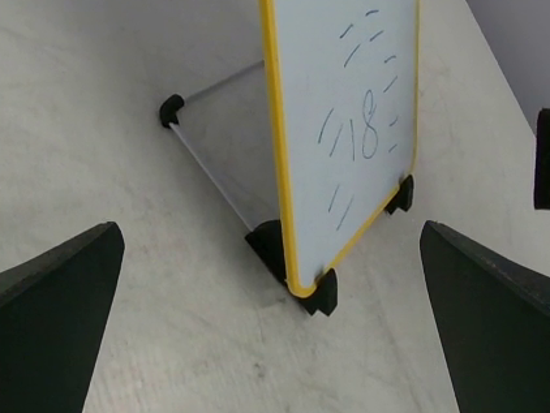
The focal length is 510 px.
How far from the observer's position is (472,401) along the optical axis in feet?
0.38

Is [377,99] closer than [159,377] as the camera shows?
No

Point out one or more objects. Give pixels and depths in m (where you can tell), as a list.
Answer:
- whiteboard [348,52]: 0.307 m
- thin wire stand [206,166]

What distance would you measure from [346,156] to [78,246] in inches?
9.18

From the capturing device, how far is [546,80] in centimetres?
80.3

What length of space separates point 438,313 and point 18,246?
0.671 feet

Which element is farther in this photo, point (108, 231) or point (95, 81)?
point (95, 81)

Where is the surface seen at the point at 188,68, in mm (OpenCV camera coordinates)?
(-64, -101, 369)

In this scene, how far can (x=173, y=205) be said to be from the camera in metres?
0.32

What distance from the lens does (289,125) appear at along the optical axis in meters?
0.27

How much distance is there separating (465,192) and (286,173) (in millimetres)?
359

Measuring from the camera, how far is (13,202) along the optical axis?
25.8cm

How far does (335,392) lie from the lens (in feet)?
1.12

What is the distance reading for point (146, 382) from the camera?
267 millimetres

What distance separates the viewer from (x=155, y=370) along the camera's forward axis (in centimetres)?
27.2

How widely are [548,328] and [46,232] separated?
0.795 ft

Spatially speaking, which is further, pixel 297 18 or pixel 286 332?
pixel 286 332

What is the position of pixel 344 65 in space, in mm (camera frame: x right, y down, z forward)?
(42, -85, 305)
